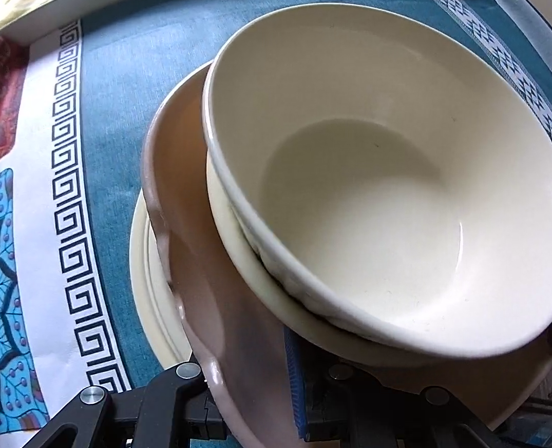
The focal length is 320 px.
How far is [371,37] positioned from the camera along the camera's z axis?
3.91 inches

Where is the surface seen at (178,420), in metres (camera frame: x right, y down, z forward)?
(-0.022, 0.045, 0.060)

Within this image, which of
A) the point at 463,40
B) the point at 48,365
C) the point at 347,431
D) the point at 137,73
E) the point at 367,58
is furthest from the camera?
the point at 463,40

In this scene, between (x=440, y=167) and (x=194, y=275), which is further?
(x=440, y=167)

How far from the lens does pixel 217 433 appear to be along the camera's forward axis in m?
0.067

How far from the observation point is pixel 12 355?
12.7 cm

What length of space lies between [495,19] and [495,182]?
1.252 ft

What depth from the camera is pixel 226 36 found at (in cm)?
21.2

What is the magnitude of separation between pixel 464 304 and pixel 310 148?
7.8 cm

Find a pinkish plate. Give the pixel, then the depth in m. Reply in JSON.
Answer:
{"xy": [214, 307], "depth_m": 0.080}

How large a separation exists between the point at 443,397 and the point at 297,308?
0.049 metres

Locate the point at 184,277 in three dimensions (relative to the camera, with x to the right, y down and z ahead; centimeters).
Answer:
(-2.4, 1.4, 7.9)

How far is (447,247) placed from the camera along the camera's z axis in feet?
0.355

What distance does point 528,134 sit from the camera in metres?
0.086

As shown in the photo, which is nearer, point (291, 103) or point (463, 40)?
point (291, 103)

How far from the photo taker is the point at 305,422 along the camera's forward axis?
6.5 cm

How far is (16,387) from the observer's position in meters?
0.121

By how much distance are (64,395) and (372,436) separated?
0.521 feet
